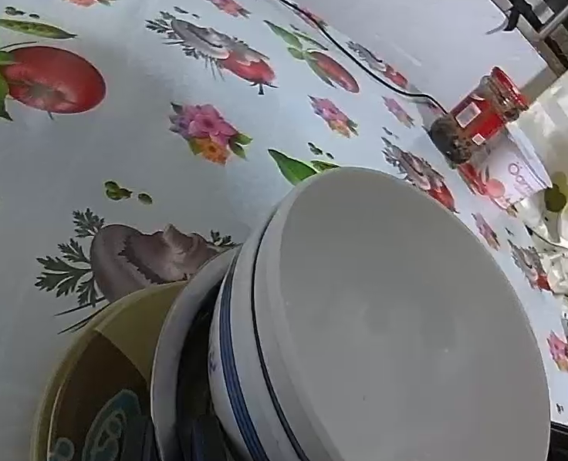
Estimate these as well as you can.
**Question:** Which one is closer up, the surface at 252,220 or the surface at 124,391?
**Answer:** the surface at 124,391

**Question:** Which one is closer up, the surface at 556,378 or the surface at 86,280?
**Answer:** the surface at 86,280

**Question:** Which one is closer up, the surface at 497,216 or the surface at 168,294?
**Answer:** the surface at 168,294

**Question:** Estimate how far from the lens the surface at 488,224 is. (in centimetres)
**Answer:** 56.1 centimetres

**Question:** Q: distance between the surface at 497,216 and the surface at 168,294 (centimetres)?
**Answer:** 56.0 centimetres

